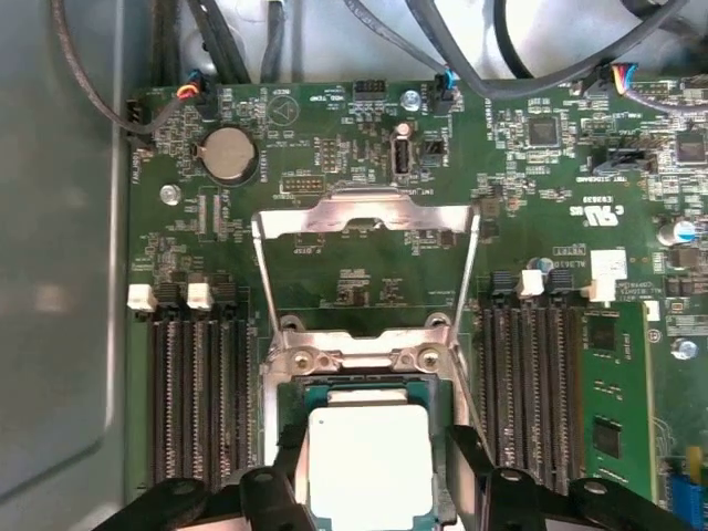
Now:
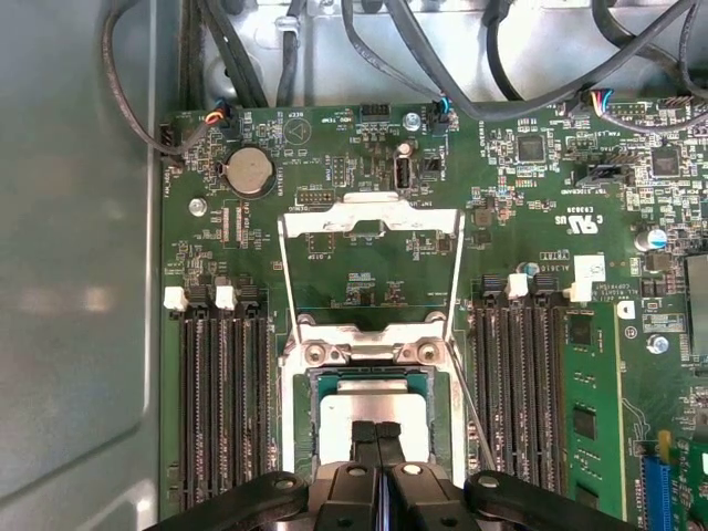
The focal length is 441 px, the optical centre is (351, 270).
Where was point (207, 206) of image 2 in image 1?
[181, 193]
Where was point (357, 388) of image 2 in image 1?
[350, 399]
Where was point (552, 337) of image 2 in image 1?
[568, 342]
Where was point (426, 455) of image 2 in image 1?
[431, 474]
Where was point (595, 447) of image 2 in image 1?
[620, 466]
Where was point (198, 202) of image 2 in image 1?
[170, 190]
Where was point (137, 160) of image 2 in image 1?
[101, 141]
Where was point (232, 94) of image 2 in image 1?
[212, 70]
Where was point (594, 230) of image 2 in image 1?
[613, 222]
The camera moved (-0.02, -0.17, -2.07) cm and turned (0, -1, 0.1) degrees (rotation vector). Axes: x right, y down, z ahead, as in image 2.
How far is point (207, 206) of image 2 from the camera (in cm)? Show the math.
In image 1: (181, 193)
Lens distortion: small
Without the rotation = (181, 193) rotated by (0, 1, -0.1) degrees = (190, 194)
Parallax in x = 190 − 207 = -17 px
Pixels from centre = 190 − 351 = -161 px
Depth = (focal length × move right − pixels from centre × move ahead) / parallax = (441 × (-0.02) − (-161) × (-2.07)) / (-17) = (-8.82 − 333.27) / (-17) = -342.09 / (-17) = 20.1 cm
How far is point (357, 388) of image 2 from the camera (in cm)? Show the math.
In image 1: (350, 399)
Lens distortion: small
Without the rotation = (350, 399) rotated by (0, 1, -0.1) degrees = (358, 399)
Parallax in y = 399 − 388 = 11 px
Pixels from centre = 399 − 270 = 129 px
Depth = (focal length × move down − pixels from centre × move ahead) / parallax = (441 × (-0.17) − 129 × (-2.07)) / 11 = (-74.97 − (-267.03)) / 11 = 192.06 / 11 = 17.5 cm
